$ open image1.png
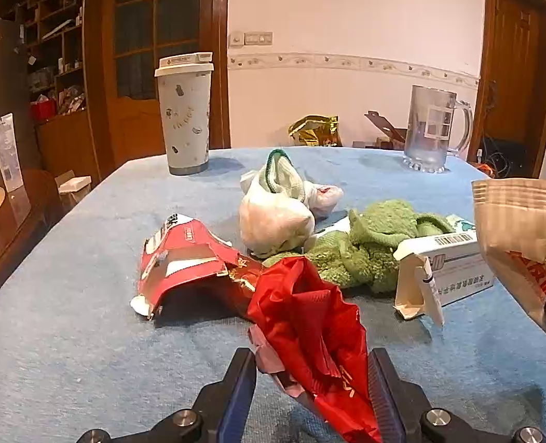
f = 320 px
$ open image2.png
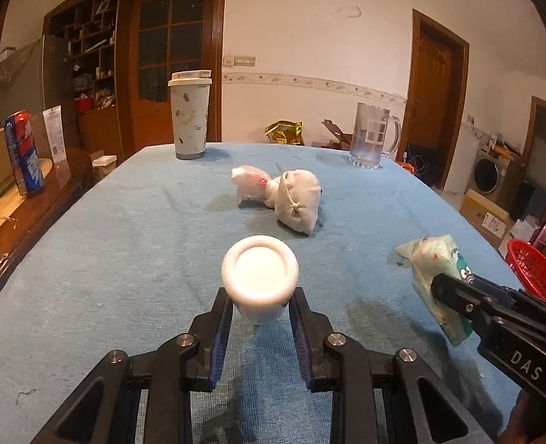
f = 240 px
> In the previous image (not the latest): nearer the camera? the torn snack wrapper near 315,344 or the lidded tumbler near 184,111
torn snack wrapper
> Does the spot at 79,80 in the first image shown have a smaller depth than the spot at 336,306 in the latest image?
no
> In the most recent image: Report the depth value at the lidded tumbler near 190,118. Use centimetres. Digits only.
41.8
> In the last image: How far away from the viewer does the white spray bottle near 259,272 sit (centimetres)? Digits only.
8.8
